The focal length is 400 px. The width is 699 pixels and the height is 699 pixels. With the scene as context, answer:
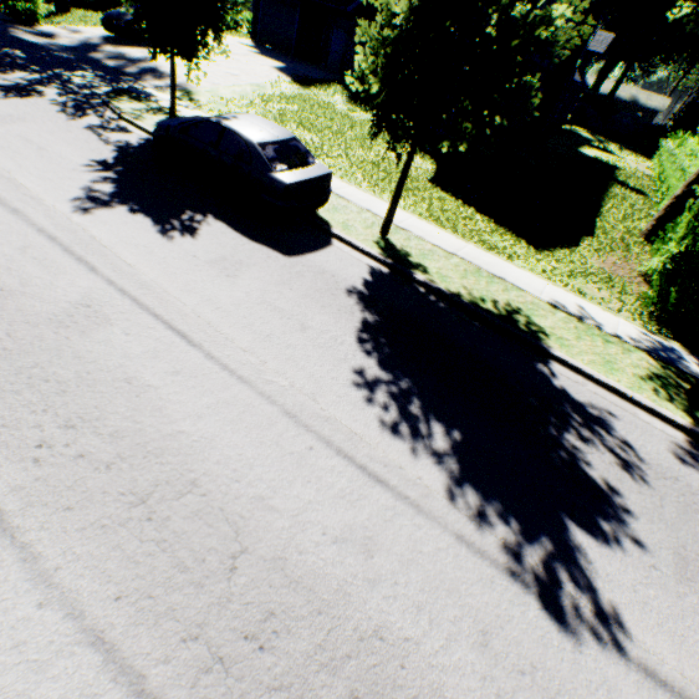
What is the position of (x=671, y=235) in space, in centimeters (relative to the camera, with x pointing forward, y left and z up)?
(1251, -981, 351)

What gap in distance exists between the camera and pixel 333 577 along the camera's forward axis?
3.82 meters

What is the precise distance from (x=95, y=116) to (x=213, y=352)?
10569 mm

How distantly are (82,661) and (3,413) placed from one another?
2.59 meters

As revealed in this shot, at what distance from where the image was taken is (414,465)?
504 cm

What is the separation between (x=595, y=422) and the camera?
22.1 feet

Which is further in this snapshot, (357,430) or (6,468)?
(357,430)

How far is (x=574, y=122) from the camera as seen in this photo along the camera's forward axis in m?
44.6

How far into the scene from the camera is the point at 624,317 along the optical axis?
9.97 m

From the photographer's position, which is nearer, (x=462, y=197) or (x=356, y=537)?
(x=356, y=537)

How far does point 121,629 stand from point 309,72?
2666 cm

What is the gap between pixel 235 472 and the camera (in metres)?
4.31

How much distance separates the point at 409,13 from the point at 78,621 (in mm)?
9419

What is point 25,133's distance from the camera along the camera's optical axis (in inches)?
358

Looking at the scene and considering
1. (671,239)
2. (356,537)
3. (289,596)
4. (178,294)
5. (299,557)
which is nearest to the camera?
(289,596)

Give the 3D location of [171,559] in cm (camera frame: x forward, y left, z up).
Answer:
(354, 159, -186)

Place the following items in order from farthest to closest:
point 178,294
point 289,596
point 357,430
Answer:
point 178,294 → point 357,430 → point 289,596

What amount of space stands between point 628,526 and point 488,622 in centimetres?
261

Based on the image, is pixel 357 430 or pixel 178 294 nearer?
pixel 357 430

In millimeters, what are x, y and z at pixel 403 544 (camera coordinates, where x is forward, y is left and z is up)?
(4261, -553, -2020)

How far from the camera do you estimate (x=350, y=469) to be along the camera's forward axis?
4739 mm

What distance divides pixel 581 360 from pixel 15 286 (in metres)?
9.57

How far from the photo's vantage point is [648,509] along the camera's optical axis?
5604 mm
